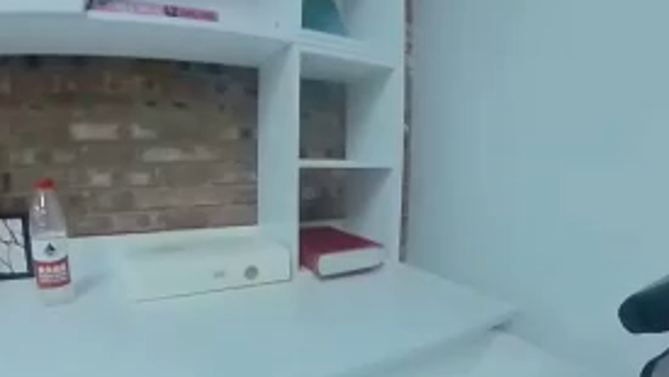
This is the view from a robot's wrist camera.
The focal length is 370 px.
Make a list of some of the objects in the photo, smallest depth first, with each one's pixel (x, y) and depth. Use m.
- plastic water bottle: [49, 239], 0.548 m
- white box: [173, 268], 0.646 m
- red book: [327, 251], 0.789 m

